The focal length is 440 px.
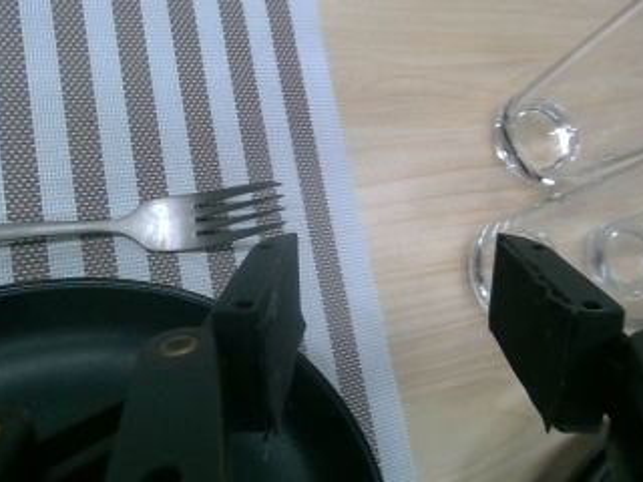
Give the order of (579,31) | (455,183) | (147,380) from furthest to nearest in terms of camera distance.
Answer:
(579,31) > (455,183) > (147,380)

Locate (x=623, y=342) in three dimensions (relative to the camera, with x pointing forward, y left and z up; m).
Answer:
(0.067, -0.050, -0.017)

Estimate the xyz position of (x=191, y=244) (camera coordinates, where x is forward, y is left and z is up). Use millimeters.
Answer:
(185, 53, -1)

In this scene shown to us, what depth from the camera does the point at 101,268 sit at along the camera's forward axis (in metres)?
0.176

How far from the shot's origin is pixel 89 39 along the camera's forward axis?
0.629 feet

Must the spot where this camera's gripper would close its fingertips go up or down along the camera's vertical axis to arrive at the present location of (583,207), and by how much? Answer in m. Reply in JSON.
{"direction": "up", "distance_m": 0.019}

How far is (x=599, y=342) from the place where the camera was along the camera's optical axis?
0.070 meters

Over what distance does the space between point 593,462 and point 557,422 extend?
146 mm

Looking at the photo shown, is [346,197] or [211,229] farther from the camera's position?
[346,197]

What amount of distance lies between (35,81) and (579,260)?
8.67 inches

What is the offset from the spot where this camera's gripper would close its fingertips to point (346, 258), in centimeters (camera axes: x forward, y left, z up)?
(9.0, 0.6, -0.1)

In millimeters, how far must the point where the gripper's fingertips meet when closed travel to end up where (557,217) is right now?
89

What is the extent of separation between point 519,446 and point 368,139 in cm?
17.0

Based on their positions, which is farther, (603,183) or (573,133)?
(573,133)

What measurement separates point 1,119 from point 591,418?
215mm

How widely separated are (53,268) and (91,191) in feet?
0.107

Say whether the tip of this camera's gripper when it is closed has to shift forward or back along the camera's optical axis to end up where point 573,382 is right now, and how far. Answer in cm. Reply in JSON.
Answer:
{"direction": "back", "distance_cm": 4.0}

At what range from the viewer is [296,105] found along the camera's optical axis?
0.690 feet

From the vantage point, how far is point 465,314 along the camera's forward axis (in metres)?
0.213

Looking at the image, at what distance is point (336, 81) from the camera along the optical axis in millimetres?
219

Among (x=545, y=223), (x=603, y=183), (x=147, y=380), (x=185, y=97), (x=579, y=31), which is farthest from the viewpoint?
(x=579, y=31)

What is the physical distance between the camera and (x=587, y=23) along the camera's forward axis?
277mm

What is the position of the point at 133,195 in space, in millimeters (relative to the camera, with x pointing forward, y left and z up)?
(184, 76, 19)

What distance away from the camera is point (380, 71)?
0.227m

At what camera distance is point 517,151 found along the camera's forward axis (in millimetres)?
232

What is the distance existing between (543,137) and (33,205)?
25.1cm

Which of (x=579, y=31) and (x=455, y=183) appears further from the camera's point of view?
(x=579, y=31)
